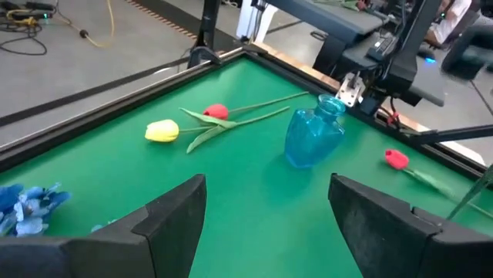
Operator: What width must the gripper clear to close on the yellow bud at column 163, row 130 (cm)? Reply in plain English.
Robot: The real width of the yellow bud at column 163, row 130 is roughly 3.1 cm.
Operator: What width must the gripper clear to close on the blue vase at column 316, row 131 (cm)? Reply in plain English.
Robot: The real width of the blue vase at column 316, row 131 is roughly 8.7 cm.
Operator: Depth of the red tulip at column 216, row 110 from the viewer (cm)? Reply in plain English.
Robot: The red tulip at column 216, row 110 appears at a camera distance of 45.1 cm.
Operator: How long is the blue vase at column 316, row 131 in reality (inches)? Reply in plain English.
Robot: The estimated length of the blue vase at column 316, row 131 is 5.1 in.
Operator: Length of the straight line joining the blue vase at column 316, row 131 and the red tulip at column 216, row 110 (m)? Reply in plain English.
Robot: The red tulip at column 216, row 110 lies at a distance from the blue vase at column 316, row 131 of about 0.180 m.
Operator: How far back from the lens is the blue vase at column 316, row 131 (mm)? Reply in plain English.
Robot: The range from the camera to the blue vase at column 316, row 131 is 377 mm.
